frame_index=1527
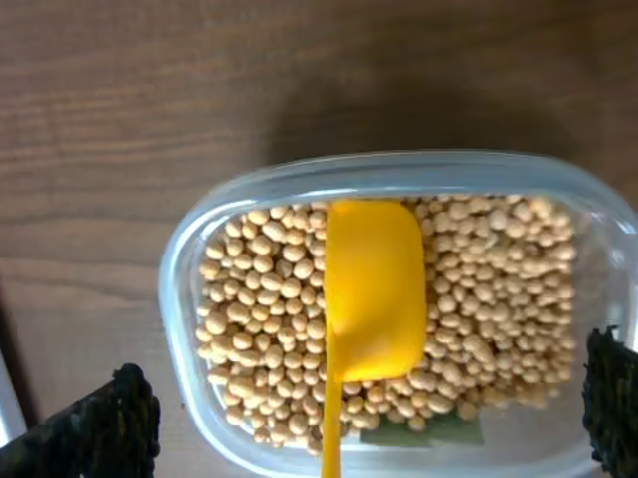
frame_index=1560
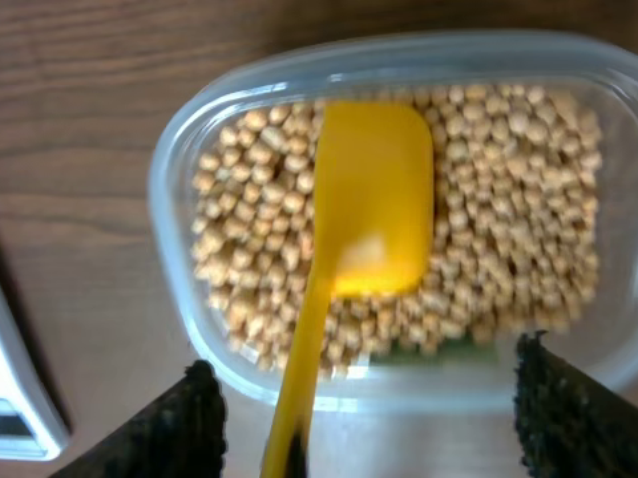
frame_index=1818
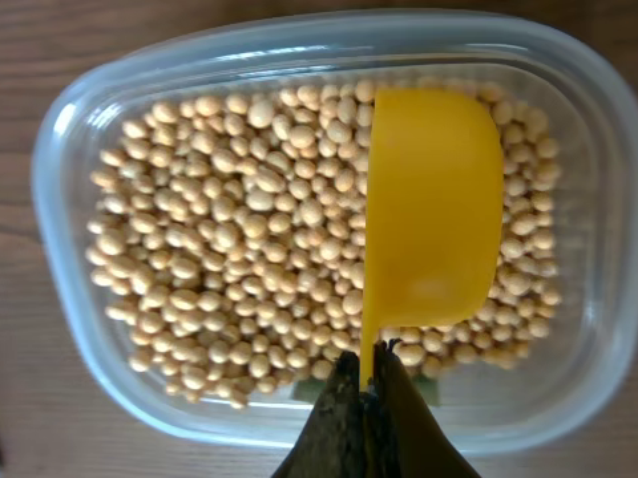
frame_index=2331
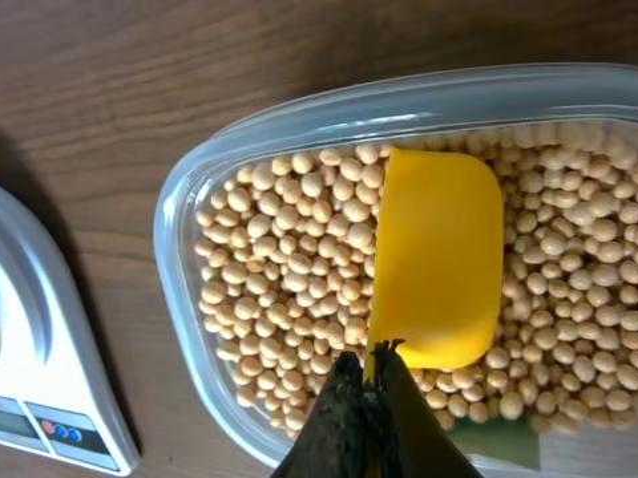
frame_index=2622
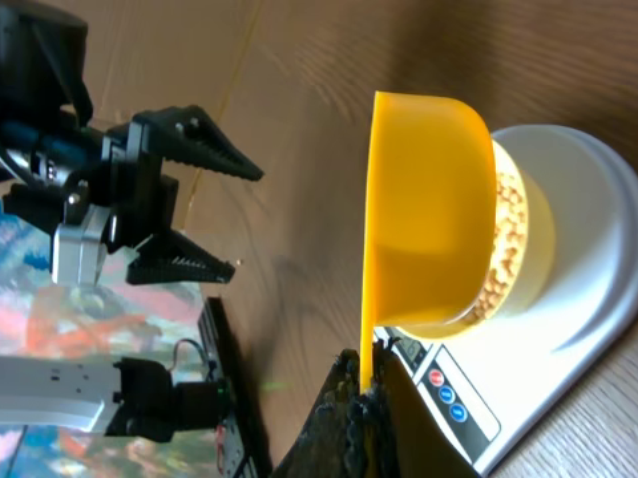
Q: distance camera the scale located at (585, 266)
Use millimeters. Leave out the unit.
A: 205
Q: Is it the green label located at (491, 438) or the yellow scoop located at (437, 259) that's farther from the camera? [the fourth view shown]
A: green label
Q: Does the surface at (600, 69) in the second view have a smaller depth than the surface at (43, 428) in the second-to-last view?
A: Yes.
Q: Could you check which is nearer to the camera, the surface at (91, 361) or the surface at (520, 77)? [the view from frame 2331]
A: surface at (520, 77)
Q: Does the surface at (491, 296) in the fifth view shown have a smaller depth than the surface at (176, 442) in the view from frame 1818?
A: Yes.
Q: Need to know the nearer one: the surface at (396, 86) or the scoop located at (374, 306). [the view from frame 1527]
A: scoop located at (374, 306)
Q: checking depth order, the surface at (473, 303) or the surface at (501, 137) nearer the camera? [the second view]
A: surface at (501, 137)
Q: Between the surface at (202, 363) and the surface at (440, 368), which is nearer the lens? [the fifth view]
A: surface at (440, 368)
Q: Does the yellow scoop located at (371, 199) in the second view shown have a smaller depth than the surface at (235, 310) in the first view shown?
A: Yes.
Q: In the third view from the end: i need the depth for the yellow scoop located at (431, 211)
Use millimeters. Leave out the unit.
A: 91
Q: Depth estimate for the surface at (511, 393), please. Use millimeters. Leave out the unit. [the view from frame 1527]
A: 170
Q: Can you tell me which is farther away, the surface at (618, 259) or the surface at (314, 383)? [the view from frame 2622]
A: surface at (314, 383)
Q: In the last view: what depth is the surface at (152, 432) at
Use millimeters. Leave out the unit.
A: 535
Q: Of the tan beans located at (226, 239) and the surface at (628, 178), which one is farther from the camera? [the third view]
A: tan beans located at (226, 239)
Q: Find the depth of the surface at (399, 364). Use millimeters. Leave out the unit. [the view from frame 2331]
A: 88
